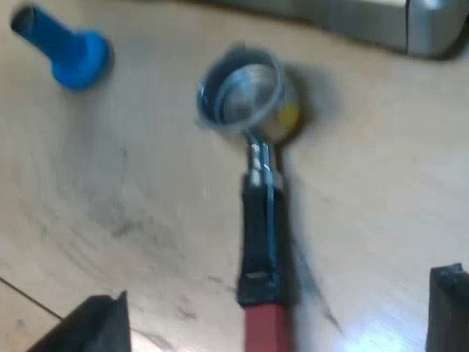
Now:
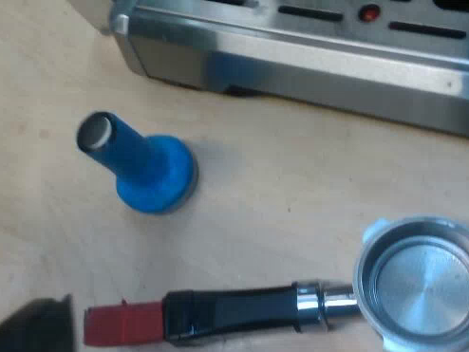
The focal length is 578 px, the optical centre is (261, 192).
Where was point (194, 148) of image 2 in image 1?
[111, 42]
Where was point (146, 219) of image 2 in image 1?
[74, 95]
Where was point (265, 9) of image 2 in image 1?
out of view
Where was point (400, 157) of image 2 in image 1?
[254, 40]
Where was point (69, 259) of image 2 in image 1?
[18, 127]
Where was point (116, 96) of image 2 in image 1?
[59, 5]
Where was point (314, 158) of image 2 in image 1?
[196, 44]
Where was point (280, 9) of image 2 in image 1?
out of view
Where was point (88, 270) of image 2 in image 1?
[31, 135]
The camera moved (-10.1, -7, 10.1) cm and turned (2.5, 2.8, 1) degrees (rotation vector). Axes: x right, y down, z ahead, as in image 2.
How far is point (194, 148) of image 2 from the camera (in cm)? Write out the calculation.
Same point in image 1: (111, 42)
Lens distortion: small
Without the rotation = (111, 42) rotated by (-2.5, -2.8, -1) degrees = (80, 70)
Shift in x = 80 - 194 = -114 px
Pixels from centre = 80 - 261 = -181 px
Depth = (focal length * move right - pixels from centre * move ahead) / shift = (578 * (-10.1) - (-181) * 10.1) / (-114) = (-5837.8 - (-1828.1)) / (-114) = -4009.7 / (-114) = 35.2 cm
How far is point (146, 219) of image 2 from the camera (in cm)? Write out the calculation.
Same point in image 1: (74, 95)
Lens distortion: small
Without the rotation = (74, 95) rotated by (-2.5, -2.8, -1) degrees = (42, 123)
Shift in x = 42 - 146 = -104 px
Pixels from centre = 42 - 261 = -219 px
Depth = (focal length * move right - pixels from centre * move ahead) / shift = (578 * (-10.1) - (-219) * 10.1) / (-104) = (-5837.8 - (-2211.9)) / (-104) = -3625.9 / (-104) = 34.9 cm
